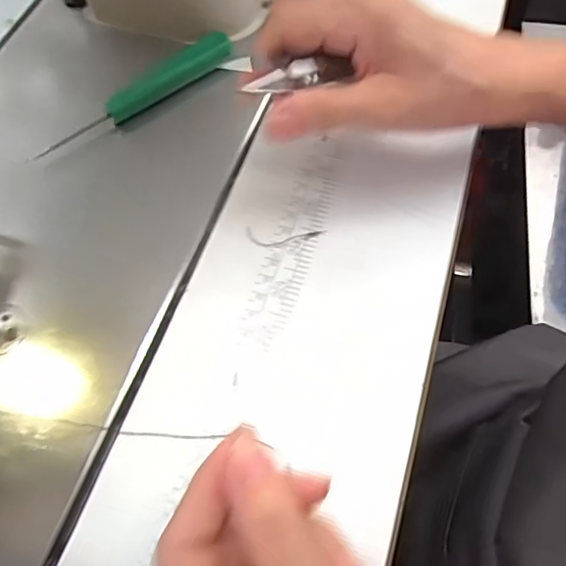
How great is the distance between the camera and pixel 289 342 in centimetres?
25.5

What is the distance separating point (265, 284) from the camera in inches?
10.56

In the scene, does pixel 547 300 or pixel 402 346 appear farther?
pixel 547 300

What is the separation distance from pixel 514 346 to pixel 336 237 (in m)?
0.218

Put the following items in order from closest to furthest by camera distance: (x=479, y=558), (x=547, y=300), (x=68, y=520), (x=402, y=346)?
(x=68, y=520), (x=402, y=346), (x=479, y=558), (x=547, y=300)

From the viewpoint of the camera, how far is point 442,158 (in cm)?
29.8

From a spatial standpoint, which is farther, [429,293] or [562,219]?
[562,219]

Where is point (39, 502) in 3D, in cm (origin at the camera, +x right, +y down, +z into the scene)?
(-10.2, 9.2, 23.0)

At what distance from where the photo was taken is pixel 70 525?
224 millimetres

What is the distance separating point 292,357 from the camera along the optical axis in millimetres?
251

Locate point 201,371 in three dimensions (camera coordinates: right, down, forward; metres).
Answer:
(-0.037, 0.040, 0.248)

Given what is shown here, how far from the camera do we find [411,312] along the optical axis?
0.265 meters

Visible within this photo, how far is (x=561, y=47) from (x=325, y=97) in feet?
0.415

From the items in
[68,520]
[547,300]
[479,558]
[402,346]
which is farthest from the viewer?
[547,300]

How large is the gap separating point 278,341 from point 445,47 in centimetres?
14.8

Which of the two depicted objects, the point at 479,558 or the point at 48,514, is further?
the point at 479,558

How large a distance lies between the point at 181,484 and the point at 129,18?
28.2 centimetres

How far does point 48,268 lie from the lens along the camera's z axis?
13.19 inches

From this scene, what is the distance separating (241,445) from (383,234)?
0.495ft

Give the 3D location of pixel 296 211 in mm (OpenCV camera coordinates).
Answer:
(7, -38, 290)

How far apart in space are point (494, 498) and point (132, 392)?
21.8 cm

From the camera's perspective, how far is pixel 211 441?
9.11 inches

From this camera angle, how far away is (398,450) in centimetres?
23.1
